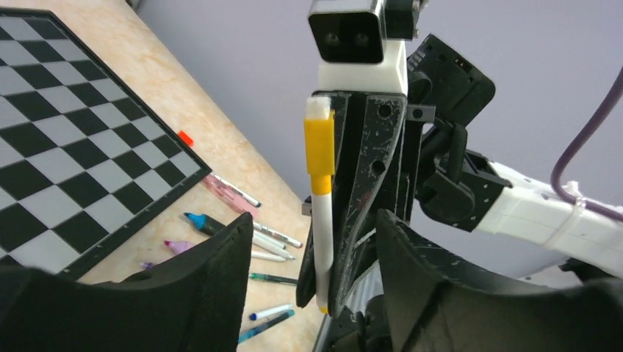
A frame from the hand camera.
Checking alignment with the white pen at (291, 241): does the arm go left or right?
Answer: Left.
Approach-axis distance from fingertips to the yellow-capped pen at (319, 116), please.
Answer: 1.6 centimetres.
What side-to-side motion aligns the claw with the yellow-capped pen at (319, 116)?
Answer: Right 0.1 centimetres.
How big is the gap between the gripper tips and the chessboard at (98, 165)?
Answer: 32.9 centimetres.
How far is the white pen at (291, 241) from me, looking through this camera?
Answer: 56.5 centimetres.
